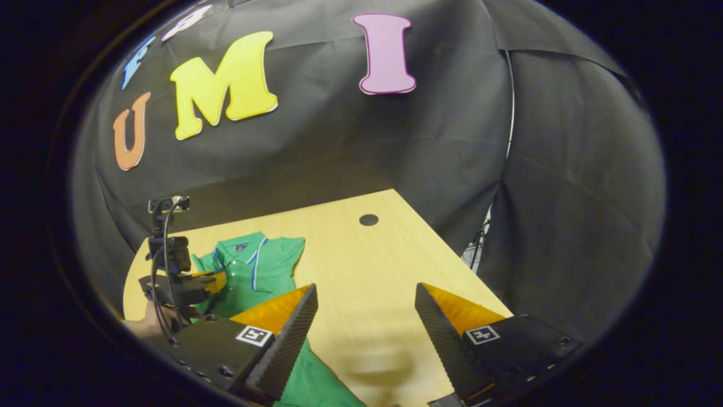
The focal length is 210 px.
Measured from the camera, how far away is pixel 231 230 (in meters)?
0.533

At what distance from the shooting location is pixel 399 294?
1.071 ft

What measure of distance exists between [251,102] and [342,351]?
2.036 ft

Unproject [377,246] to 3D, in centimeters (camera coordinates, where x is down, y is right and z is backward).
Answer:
(11.3, 3.5, -44.8)

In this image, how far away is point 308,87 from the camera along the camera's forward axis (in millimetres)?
399

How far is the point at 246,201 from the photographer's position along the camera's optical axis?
0.545 m

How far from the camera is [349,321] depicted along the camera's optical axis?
28.2 centimetres

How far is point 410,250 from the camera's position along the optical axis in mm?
428

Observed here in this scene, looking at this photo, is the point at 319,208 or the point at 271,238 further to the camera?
the point at 319,208

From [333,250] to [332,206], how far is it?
0.207m

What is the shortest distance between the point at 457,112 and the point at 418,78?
0.164m

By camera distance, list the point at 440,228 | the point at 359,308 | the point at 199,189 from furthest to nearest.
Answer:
the point at 440,228 → the point at 199,189 → the point at 359,308

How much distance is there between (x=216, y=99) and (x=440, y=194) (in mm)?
757

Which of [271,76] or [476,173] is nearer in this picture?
[271,76]

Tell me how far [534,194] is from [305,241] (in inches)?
26.53

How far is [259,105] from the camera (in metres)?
0.396

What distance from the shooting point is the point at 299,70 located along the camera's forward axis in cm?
37.1

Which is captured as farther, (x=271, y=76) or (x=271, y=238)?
(x=271, y=238)

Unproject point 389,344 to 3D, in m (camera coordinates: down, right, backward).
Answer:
(0.250, 0.042, -0.235)

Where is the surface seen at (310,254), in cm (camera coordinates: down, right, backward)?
(13.4, -11.9, -44.0)

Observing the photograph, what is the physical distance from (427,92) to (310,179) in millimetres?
441

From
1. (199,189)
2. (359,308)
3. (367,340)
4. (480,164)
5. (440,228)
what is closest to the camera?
(367,340)

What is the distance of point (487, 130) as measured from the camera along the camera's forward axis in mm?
494
